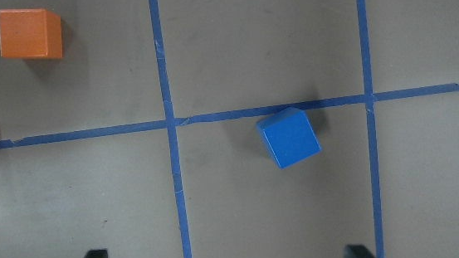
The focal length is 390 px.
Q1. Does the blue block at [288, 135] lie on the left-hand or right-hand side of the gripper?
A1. right

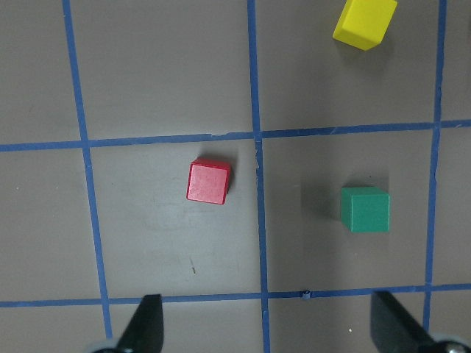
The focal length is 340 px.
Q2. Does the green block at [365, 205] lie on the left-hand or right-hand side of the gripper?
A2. right

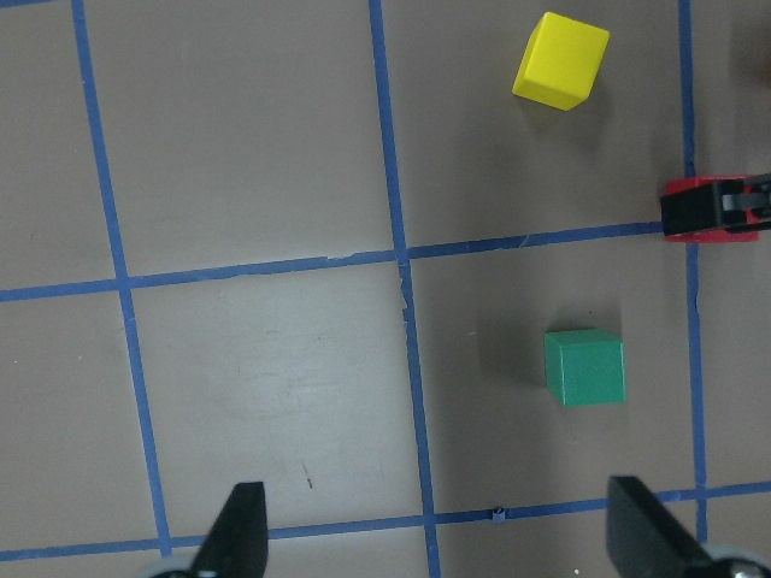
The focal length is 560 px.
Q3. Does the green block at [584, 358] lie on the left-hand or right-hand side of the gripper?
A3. right

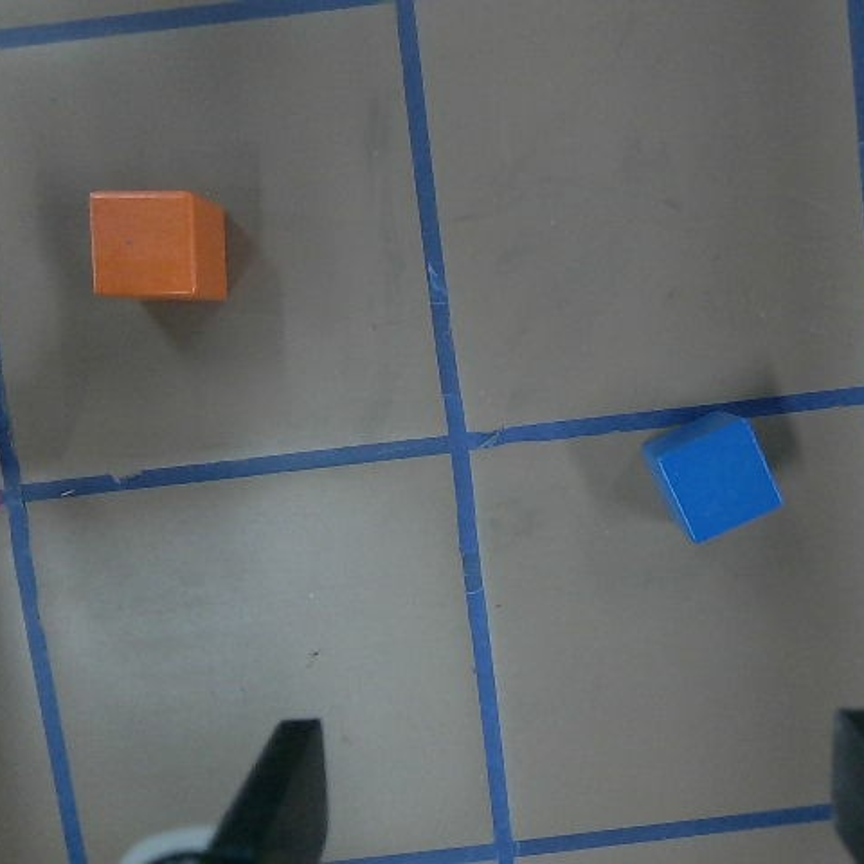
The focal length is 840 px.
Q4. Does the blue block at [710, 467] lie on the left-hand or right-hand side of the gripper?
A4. right

